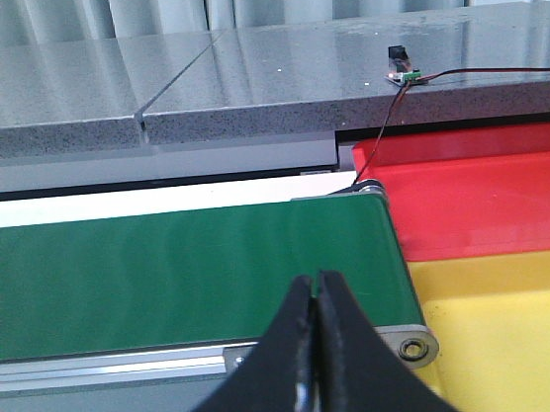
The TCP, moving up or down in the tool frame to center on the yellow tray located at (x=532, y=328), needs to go six inches down.
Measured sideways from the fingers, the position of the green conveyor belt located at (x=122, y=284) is five inches to the left.
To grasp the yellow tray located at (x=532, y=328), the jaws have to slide right.
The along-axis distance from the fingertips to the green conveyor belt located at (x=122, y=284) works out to seven inches.
